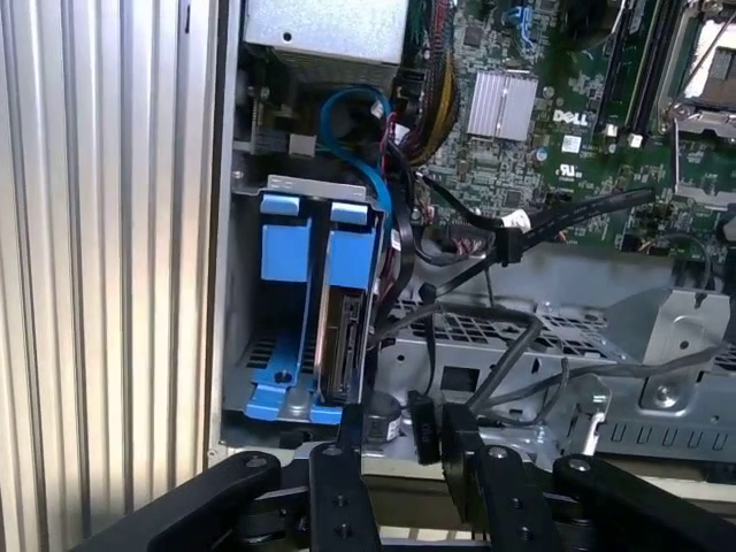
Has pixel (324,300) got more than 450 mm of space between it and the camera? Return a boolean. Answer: false
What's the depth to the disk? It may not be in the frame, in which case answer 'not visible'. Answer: 229 mm
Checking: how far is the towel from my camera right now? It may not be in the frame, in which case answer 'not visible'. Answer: not visible
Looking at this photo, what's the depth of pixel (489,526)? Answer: 83 mm
